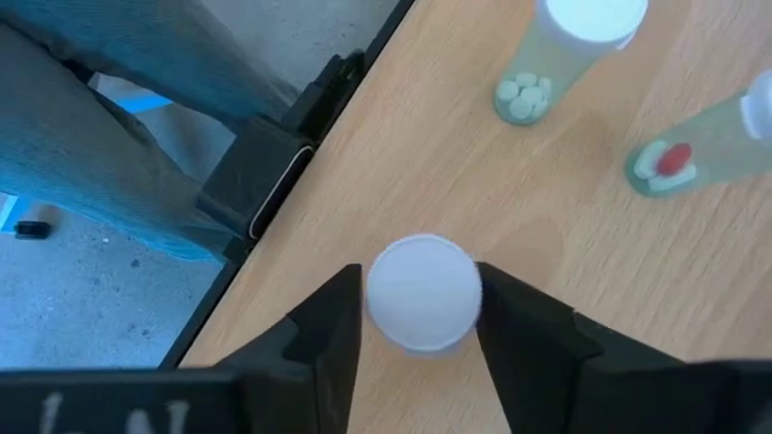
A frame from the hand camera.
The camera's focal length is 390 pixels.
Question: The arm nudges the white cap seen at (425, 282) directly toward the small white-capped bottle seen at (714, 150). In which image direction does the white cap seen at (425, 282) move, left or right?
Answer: Right.

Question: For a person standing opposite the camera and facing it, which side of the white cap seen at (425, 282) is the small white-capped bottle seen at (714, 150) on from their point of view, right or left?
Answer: Left.

